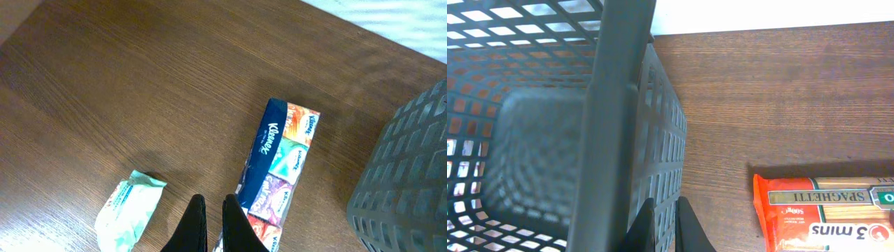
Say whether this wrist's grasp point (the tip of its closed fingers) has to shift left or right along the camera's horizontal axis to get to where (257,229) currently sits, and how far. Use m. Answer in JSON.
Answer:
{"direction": "right", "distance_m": 0.041}

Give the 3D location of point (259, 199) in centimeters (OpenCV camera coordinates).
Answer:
(4.5, 8.9, 27.9)

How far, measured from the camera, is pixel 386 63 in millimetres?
385

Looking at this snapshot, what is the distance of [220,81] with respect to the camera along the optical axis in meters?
0.390

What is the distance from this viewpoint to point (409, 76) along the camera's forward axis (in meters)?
0.377

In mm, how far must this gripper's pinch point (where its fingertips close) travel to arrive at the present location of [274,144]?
212

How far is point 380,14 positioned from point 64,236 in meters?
0.609

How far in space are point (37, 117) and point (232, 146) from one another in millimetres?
340

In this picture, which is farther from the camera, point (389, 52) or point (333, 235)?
point (389, 52)

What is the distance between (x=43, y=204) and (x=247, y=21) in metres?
0.459

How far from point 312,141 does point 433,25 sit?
0.252 m

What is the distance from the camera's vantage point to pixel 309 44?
40.1cm

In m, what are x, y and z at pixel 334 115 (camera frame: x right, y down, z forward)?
(0.178, -0.017, 0.365)

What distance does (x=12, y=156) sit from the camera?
37.2 cm

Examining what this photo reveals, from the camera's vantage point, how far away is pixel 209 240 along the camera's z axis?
0.325 m

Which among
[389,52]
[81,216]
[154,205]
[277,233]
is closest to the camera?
[277,233]

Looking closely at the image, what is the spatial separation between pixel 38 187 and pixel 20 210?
40mm

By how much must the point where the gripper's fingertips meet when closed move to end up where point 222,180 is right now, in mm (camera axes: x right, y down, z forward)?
(-2, 49, 252)

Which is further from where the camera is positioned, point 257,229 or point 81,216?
point 81,216

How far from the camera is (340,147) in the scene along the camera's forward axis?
1.152 ft

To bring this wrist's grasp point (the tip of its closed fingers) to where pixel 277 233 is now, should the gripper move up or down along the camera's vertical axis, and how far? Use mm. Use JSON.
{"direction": "down", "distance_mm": 93}

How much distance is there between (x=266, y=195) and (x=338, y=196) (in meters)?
0.129

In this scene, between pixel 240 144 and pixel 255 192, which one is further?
pixel 240 144

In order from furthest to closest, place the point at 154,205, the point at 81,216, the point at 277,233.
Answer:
the point at 81,216, the point at 154,205, the point at 277,233

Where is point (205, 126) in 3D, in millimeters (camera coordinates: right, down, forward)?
(-30, 0, 371)

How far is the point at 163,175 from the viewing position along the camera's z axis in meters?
0.353

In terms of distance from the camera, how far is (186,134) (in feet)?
1.208
